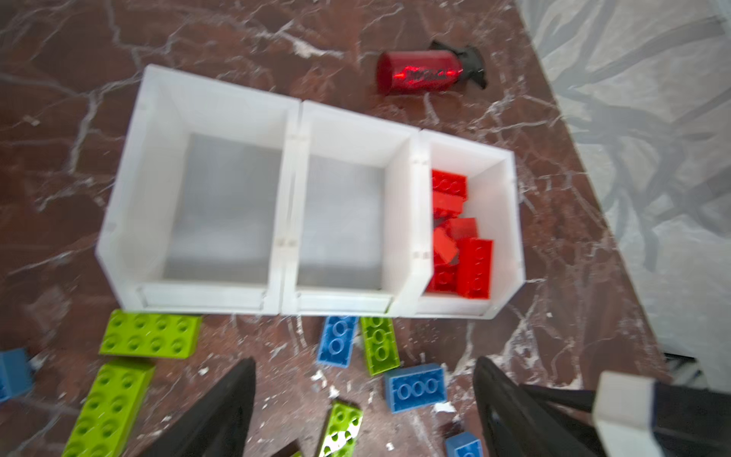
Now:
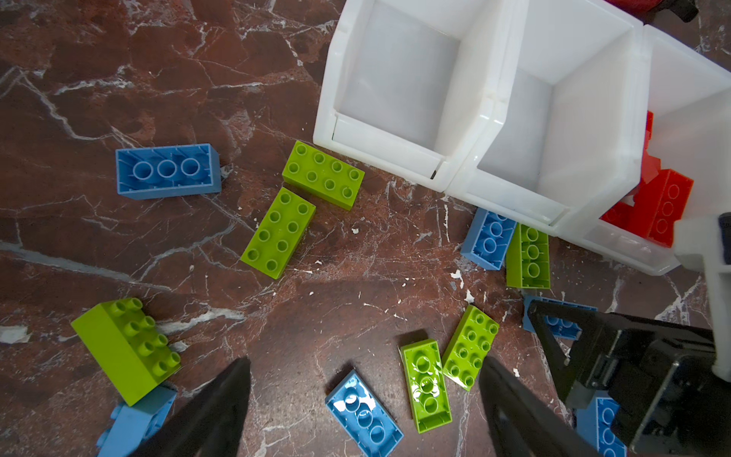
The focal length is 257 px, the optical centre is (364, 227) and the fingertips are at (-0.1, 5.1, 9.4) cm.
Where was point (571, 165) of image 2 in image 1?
[394, 254]
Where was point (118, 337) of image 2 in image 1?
out of view
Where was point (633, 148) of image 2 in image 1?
[423, 244]
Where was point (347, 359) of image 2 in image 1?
out of view
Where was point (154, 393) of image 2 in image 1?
out of view
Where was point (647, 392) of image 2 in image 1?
out of view
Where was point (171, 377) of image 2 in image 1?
out of view
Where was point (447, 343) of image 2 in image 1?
[318, 446]
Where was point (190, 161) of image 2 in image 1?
out of view
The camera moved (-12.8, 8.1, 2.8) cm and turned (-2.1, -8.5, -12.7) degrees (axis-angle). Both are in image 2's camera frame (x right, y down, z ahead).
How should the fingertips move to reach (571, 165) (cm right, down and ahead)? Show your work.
Same point in image 1: (394, 254)
Lens distortion: small
Corrected for the turn = (394, 254) rotated by (2.1, 8.5, 12.7) degrees = (427, 256)
Parallax in x = 427 − 571 = -144 px
Pixels from centre = 427 − 364 = 63 px
Depth = (focal length × move right − pixels from centre × move ahead) / parallax = (257 × (-12.8) − 63 × 2.8) / (-144) = (-3289.6 − 176.4) / (-144) = -3466 / (-144) = 24.1 cm
Right of the camera ≈ 19.6 cm
Down from the camera ≈ -5.4 cm
Offset = (right, down, depth) − fingertips = (19.6, -5.4, 24.1) − (-0.1, 5.1, 9.4) = (19.7, -10.5, 14.7) cm
Would closing now pinch that exact spot? no
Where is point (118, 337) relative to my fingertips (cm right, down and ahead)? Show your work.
Same point in image 1: out of view, so can't triangulate
Depth ≈ 16.8 cm
Right of the camera ≈ -16.1 cm
Down from the camera ≈ 6.8 cm
Offset = (right, down, depth) − fingertips = (-16.1, 6.8, 16.8) − (-0.1, 5.1, 9.4) = (-16.0, 1.7, 7.4) cm
Would closing now pinch that exact spot? no
